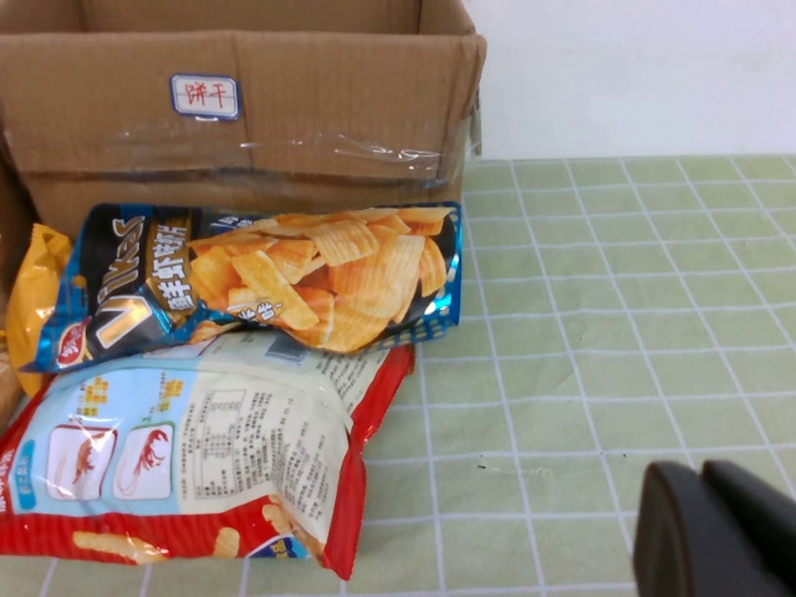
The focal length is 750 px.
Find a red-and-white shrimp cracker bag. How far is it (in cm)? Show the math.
Location: (217, 447)
Edges: (195, 556), (210, 340)
Span in the image = √((210 - 195)² + (556 - 340)²) = 217 px
True span ≈ 11.2 cm
Depth = focal length × true span / span in the image = 750 × 11.2 / 217 = 38.7 cm
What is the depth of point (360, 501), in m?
0.39
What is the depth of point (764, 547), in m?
0.09
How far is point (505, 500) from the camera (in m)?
0.42
